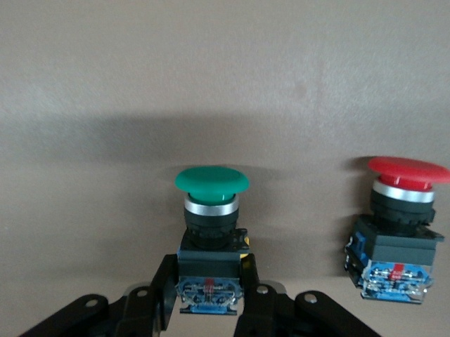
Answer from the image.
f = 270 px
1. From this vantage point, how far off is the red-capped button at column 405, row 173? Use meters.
0.137 m
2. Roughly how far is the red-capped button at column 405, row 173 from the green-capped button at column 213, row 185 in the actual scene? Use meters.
0.098 m
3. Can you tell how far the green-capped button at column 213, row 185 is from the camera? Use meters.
0.136 m
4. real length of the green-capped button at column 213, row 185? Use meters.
0.038 m
